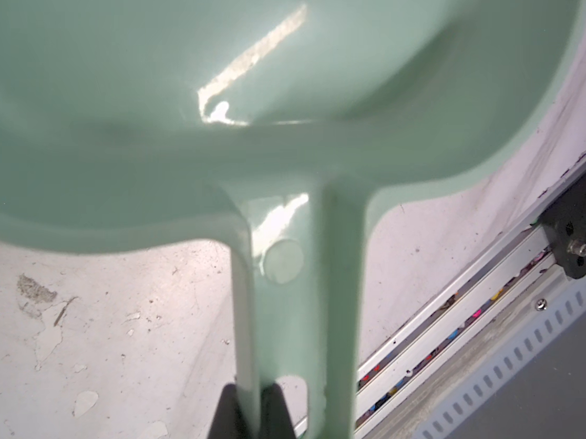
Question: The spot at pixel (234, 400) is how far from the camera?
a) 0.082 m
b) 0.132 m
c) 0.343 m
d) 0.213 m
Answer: a

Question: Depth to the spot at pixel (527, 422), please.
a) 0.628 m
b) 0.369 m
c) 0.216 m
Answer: b

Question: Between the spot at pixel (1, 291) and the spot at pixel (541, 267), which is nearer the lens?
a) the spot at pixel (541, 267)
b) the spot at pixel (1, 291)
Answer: b

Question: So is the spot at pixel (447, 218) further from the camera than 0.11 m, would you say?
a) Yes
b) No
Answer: a

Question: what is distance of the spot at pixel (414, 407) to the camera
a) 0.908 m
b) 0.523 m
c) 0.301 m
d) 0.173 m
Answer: c

